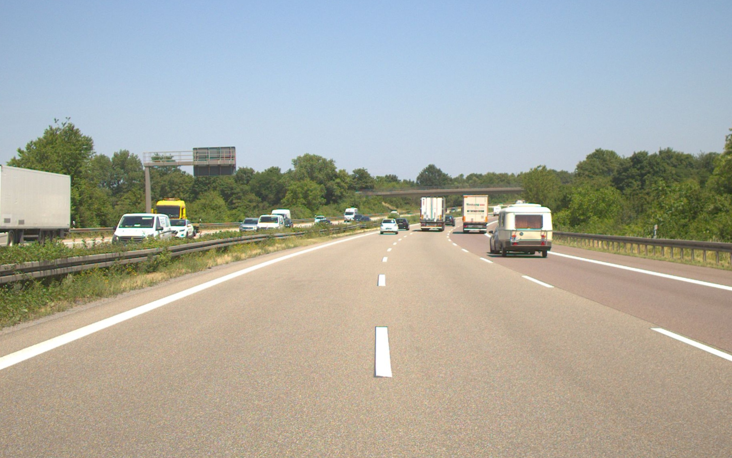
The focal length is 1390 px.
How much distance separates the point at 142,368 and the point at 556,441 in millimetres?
5630

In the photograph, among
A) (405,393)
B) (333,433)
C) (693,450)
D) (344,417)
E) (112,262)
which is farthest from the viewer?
(112,262)

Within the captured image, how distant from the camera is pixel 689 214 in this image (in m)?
75.5

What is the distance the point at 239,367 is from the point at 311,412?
134 inches

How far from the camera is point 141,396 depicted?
38.8 ft

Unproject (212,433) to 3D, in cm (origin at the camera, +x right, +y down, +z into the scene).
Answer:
(-109, 144, 986)

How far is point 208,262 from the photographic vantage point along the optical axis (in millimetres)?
40592

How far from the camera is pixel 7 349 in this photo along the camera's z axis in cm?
1586

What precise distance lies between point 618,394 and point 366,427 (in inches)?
118

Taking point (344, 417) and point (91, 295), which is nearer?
point (344, 417)

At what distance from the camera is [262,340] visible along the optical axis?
17.1m

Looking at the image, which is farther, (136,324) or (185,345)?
(136,324)

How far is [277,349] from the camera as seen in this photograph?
52.3ft

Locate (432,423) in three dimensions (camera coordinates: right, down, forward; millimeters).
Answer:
(496, 1432, 10308)

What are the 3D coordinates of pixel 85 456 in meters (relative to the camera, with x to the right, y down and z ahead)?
(-1.78, 1.43, 8.80)

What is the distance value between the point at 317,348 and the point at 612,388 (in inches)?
174

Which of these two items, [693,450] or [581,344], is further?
[581,344]

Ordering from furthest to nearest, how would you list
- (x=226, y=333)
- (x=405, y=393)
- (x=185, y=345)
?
1. (x=226, y=333)
2. (x=185, y=345)
3. (x=405, y=393)

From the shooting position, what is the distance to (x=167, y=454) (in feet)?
29.2

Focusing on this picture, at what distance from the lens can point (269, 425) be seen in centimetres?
1015

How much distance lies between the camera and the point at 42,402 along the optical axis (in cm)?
1158

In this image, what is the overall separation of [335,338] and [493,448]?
27.7ft

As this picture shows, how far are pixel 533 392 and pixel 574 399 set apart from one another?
0.55 meters
